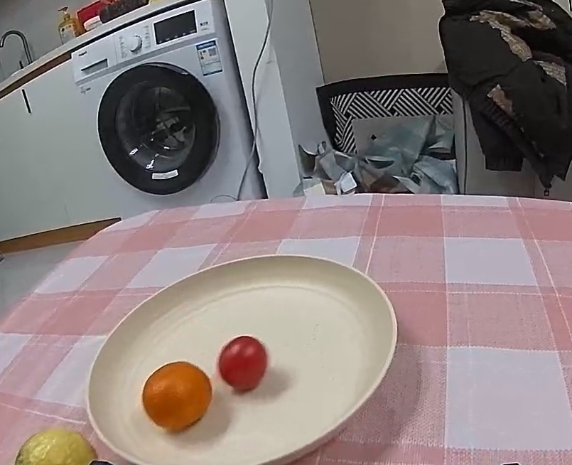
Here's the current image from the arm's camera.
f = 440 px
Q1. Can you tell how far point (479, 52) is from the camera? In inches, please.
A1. ~34.8 in.

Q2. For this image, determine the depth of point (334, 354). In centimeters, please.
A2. ~25.8 cm.

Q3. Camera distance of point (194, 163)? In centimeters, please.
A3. ~141.6 cm.

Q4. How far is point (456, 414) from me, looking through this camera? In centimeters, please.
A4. ~19.9 cm.

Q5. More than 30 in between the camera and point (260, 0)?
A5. Yes.

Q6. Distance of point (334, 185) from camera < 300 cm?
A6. Yes.

